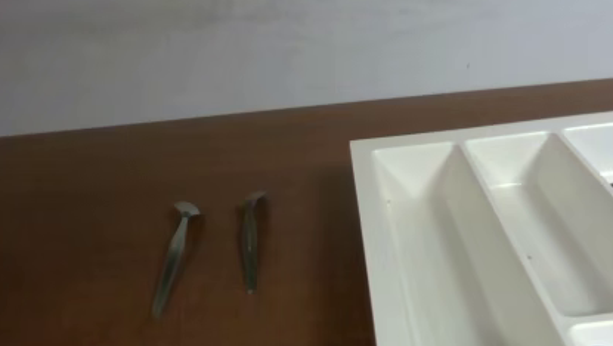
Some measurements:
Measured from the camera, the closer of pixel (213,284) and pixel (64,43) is pixel (213,284).
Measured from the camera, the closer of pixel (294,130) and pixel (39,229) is pixel (39,229).
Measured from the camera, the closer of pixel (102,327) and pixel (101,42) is pixel (102,327).
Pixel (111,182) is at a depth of 521 millimeters.
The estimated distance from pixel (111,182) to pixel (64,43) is 205 millimeters.
